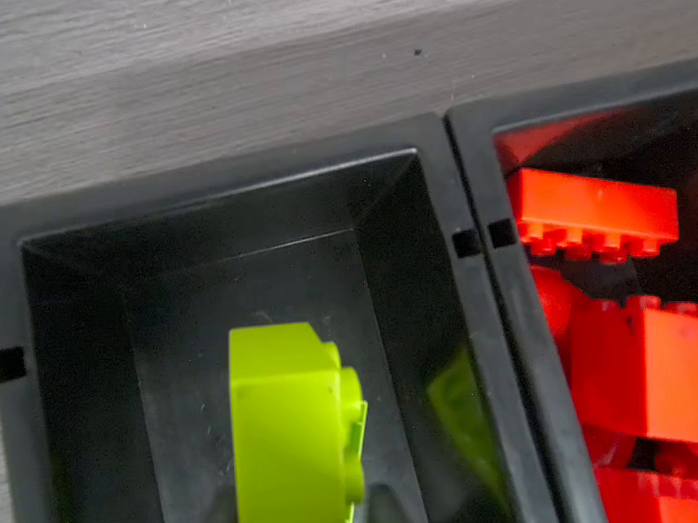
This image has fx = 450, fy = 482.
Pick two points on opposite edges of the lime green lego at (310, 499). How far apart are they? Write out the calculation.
Real size ≈ 2.3 cm
Edges: (237, 504), (363, 496)
Size in pixels = √((363 - 237)² + (504 - 496)²) = 126 px
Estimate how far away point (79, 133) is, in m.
0.192
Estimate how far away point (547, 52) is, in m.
0.220
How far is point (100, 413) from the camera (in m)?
0.130
